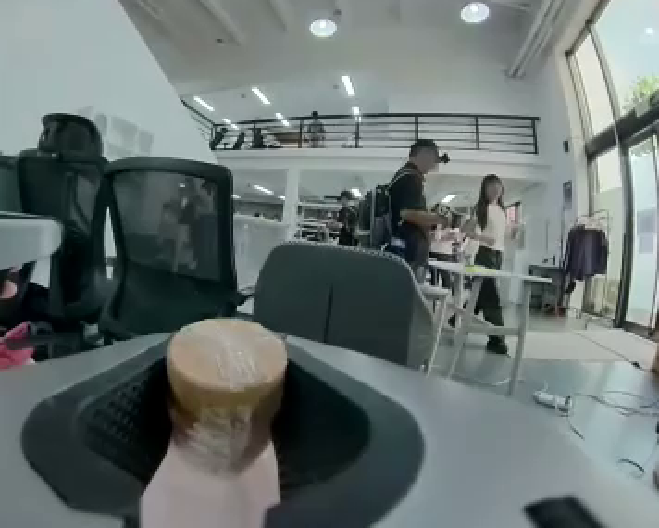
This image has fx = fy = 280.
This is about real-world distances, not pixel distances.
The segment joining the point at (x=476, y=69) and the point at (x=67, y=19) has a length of 7.09 metres.
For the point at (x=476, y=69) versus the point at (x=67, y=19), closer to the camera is the point at (x=67, y=19).
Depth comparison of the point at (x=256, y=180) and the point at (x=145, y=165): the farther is the point at (x=256, y=180).
